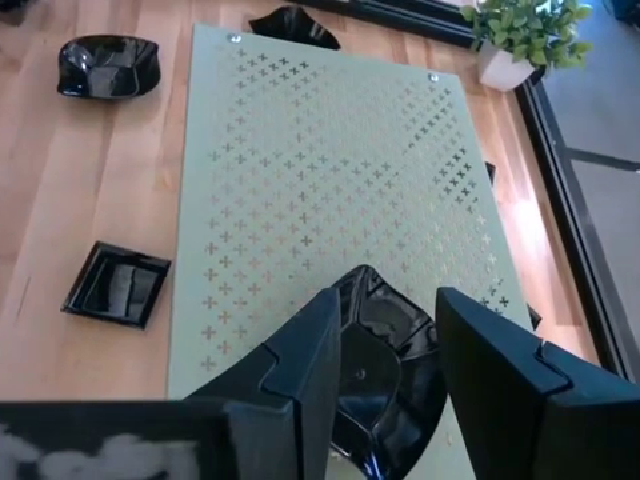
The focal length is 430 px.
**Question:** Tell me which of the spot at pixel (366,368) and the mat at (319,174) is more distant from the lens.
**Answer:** The mat at (319,174) is farther.

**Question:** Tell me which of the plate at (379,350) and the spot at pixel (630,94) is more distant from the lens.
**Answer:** The spot at pixel (630,94) is farther.

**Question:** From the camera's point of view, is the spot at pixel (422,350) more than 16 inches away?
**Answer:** no

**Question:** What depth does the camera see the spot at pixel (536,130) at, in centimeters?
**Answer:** The depth is 61.4 centimeters.

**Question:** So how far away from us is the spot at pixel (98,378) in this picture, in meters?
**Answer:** About 0.343 meters from the camera.

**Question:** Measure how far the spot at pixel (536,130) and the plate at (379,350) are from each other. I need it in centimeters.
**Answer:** That's roughly 52.9 centimeters.

